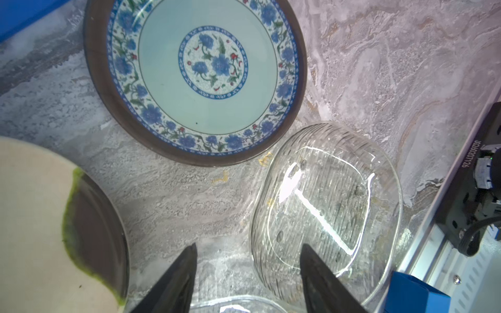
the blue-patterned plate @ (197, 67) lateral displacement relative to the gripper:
38 mm left
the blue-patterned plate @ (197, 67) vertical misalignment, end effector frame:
82 mm up
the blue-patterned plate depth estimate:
136 mm
